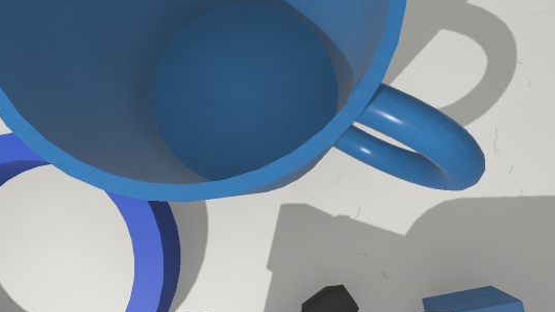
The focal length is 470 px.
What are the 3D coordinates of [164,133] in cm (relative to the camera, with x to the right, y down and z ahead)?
(-4.5, -0.9, 18.7)

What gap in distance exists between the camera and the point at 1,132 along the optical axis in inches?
7.64

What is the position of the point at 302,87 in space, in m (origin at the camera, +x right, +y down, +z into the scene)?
(0.010, -0.027, 0.186)

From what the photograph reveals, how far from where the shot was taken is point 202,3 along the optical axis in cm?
18.1

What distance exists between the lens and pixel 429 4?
0.626ft

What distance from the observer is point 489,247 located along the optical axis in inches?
7.21

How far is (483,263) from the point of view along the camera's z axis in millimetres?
183

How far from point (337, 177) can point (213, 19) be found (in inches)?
3.19

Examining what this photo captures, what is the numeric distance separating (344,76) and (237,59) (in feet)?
0.158

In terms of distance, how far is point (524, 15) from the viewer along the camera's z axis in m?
0.189

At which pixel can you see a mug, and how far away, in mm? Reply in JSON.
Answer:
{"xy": [205, 75], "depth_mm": 188}

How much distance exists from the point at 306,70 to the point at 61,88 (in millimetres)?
100

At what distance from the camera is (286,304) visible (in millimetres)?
185

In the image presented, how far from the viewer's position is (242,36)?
0.620 ft

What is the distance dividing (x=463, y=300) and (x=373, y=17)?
0.387 ft
